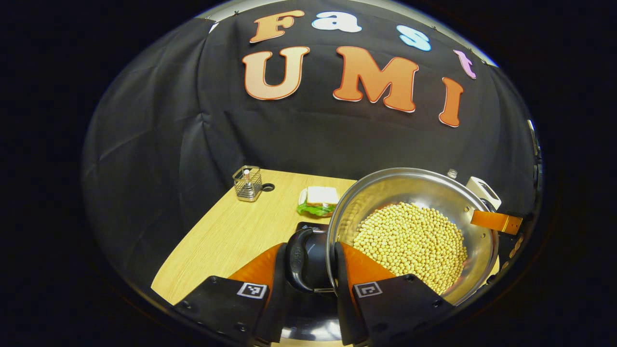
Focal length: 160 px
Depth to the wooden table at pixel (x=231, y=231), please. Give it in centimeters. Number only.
36.3
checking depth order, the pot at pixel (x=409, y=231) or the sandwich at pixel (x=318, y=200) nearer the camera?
pot
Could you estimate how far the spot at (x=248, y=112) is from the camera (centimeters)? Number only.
61.1
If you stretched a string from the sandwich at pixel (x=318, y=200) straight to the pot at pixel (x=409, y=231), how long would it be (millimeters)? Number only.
317
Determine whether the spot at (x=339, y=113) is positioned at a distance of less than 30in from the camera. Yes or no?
yes
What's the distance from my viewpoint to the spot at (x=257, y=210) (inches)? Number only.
18.1
